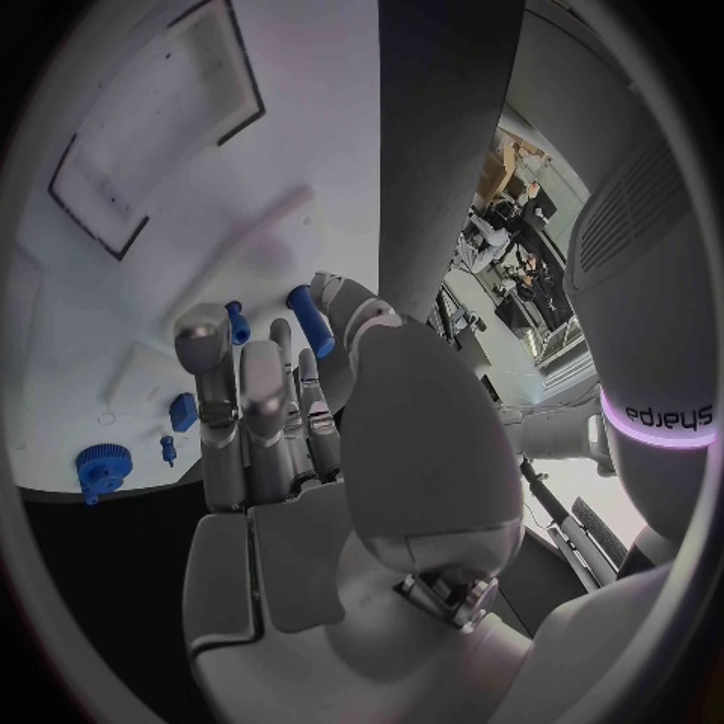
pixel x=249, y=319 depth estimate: 128 mm
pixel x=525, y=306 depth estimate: 2667 mm
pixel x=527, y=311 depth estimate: 2662 mm
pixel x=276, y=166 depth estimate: 75 mm
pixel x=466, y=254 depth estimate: 2294 mm
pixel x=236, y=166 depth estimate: 63 mm
